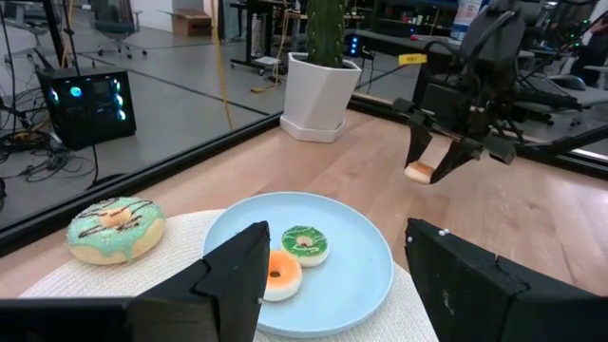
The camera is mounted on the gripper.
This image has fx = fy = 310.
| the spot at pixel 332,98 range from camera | 53.9 cm. |
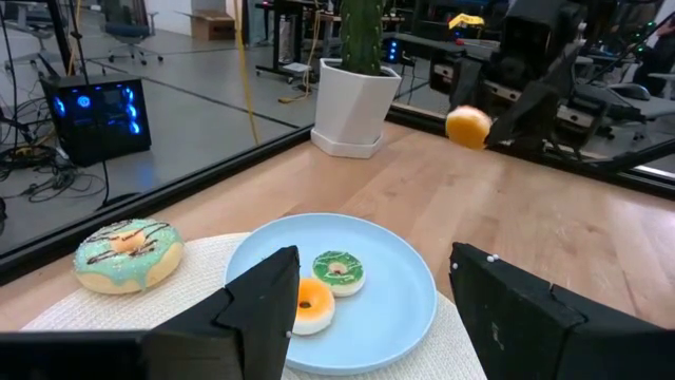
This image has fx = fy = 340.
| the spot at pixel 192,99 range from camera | 334.0 cm. |
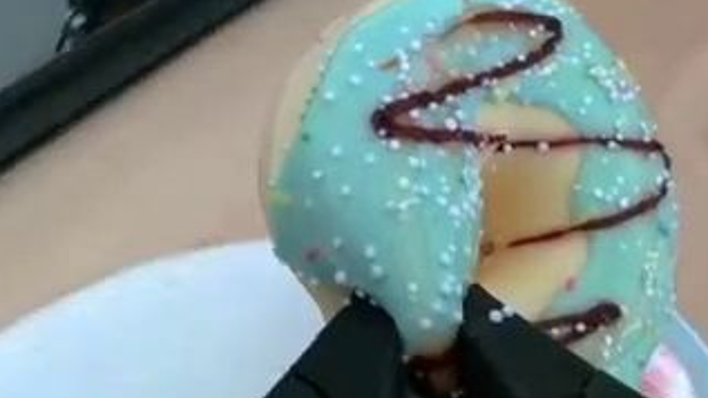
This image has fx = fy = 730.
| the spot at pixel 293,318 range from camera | 27.1 cm. |
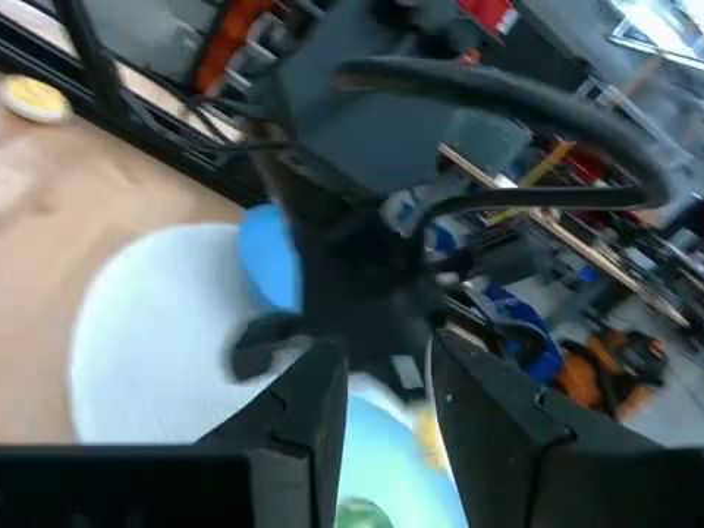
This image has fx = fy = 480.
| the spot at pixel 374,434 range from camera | 34.5 cm. |
